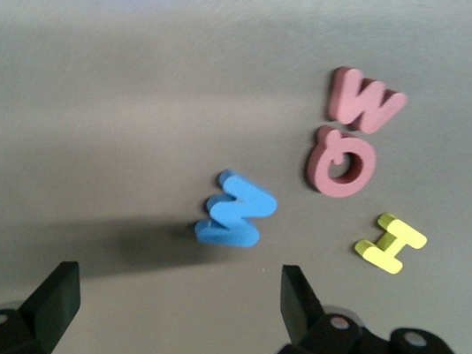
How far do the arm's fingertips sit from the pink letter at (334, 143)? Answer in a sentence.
I estimate 99 mm.
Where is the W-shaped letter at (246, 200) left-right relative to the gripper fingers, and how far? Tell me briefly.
Maybe 31 mm right.
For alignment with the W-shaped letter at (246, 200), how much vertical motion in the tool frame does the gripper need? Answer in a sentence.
The W-shaped letter at (246, 200) is 38 mm up.
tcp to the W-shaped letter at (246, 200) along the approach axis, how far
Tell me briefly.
6 mm from the fingertips.
